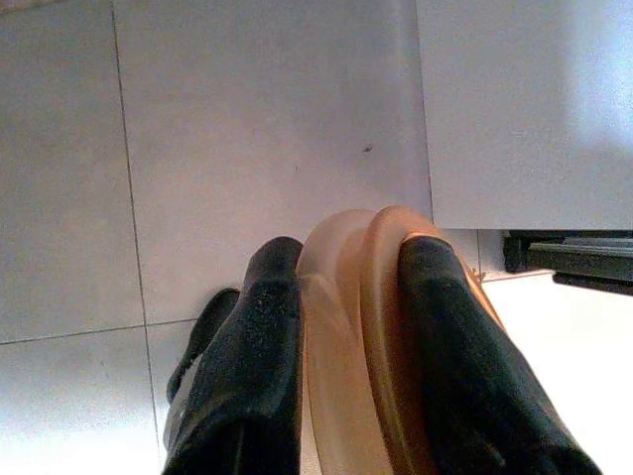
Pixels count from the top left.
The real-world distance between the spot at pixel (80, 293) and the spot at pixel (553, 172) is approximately 67.8 centimetres.
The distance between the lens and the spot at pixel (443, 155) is 70.3 centimetres.
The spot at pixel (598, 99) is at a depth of 41.0 centimetres.
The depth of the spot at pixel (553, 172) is 48.3 centimetres.
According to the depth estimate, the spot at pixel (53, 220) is 61.1 centimetres from the camera.
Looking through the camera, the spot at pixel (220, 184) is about 66.0 centimetres away.
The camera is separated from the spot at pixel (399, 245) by 9.8 centimetres.
